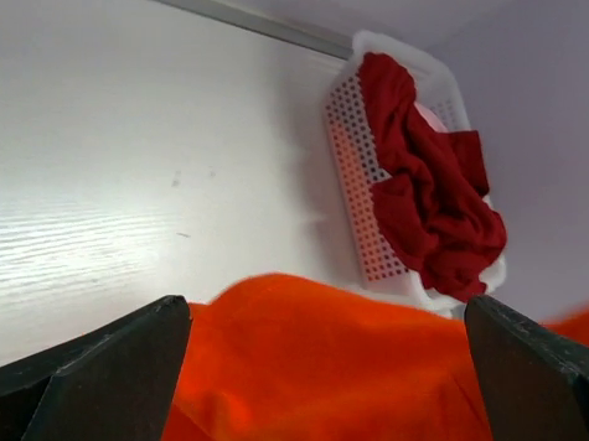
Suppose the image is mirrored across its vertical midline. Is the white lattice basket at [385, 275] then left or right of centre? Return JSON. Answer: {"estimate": "left"}
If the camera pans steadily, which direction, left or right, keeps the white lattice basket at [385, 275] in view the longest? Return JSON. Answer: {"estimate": "right"}
